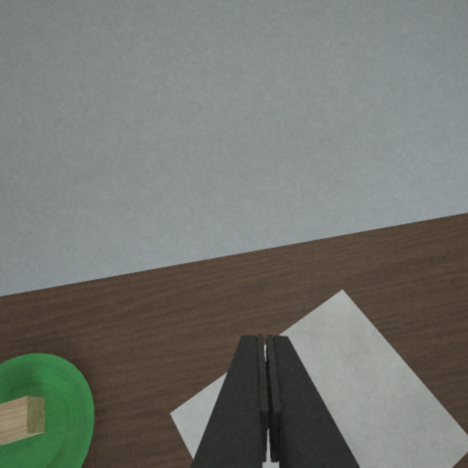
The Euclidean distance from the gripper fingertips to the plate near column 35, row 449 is forty centimetres.
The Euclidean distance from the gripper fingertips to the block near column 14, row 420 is thirty-seven centimetres.
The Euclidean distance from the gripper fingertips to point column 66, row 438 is thirty-seven centimetres.
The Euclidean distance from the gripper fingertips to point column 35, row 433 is thirty-eight centimetres.
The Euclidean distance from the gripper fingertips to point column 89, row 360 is thirty-eight centimetres.
